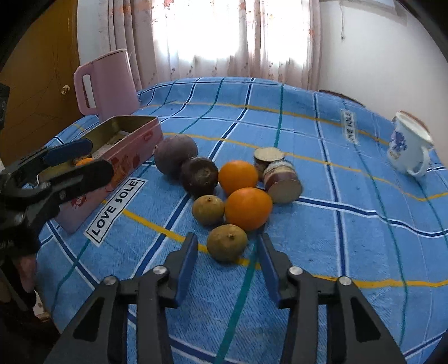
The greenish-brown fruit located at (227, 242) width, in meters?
About 0.027 meters.
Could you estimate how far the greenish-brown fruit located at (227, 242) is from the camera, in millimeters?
About 110 millimeters.
